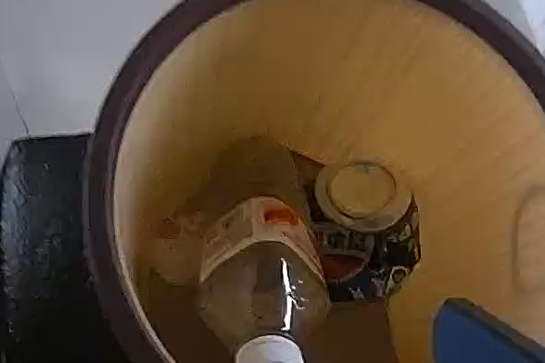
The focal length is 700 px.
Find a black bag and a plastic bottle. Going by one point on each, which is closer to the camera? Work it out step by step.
Black bag: at (45, 284), depth ~ 53.5 cm
Plastic bottle: at (268, 275), depth ~ 35.1 cm
Compare the depths: 35.1 < 53.5
Closer to the camera: plastic bottle
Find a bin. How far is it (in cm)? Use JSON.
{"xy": [534, 66], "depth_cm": 32.9}
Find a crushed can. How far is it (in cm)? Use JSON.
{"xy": [370, 224], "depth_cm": 45.3}
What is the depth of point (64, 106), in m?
0.822
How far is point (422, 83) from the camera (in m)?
0.388
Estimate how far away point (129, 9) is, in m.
0.883
